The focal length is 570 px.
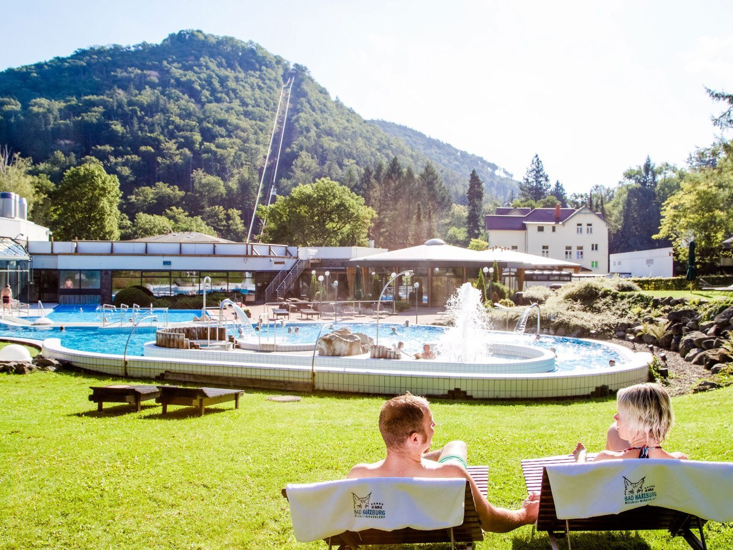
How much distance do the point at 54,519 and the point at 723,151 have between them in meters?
34.8

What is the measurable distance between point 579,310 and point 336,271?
55.4 feet

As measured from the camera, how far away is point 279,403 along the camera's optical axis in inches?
326

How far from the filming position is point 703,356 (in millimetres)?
13097

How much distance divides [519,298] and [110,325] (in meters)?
16.9

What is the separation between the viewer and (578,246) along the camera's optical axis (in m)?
51.6

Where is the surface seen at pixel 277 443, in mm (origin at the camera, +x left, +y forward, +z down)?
(873, 5617, 1654)

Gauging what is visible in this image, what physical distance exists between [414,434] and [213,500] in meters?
1.97

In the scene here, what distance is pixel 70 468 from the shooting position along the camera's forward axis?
15.8ft

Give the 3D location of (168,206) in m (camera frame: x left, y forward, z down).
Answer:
(26.39, 75.88, -9.08)

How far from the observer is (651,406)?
10.2 ft

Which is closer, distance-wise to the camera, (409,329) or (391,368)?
(391,368)

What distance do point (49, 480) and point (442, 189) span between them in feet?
242

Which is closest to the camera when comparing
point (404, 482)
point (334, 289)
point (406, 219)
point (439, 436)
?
point (404, 482)

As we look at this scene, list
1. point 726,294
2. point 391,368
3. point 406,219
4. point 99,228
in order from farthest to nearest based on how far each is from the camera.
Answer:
point 406,219, point 99,228, point 726,294, point 391,368

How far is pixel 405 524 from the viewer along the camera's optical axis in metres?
2.81

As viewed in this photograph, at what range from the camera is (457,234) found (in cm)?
7543

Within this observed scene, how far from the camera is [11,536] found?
12.0ft

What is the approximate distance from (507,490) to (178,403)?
14.8ft

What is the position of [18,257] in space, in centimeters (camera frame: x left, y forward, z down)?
(1807, 2952, -89)

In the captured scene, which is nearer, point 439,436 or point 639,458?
point 639,458

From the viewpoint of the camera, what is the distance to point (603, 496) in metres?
2.98

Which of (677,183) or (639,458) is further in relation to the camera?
(677,183)
